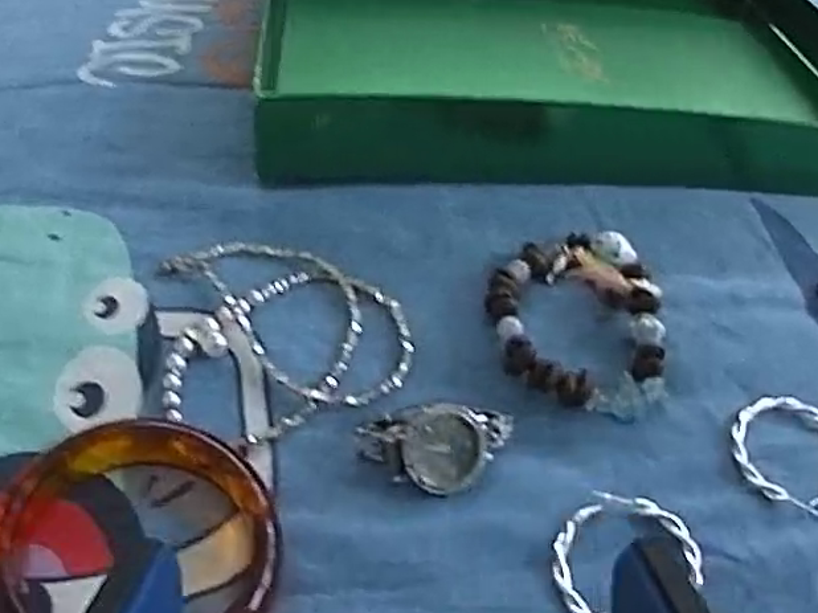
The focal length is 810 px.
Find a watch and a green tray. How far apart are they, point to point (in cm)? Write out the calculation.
Watch: pixel (436, 448), depth ≈ 21.6 cm
Green tray: pixel (421, 48), depth ≈ 36.1 cm
Difference in the image plane ≈ 16.3 cm
Depth difference = 36.1 - 21.6 = 14.5 cm
Straight-line distance = sqrt(difference in the image plane^2 + depth difference^2) = sqrt(16.3^2 + 14.5^2) = 21.8 cm
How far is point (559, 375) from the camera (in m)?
0.228
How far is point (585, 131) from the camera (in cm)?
27.8
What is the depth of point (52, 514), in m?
0.198
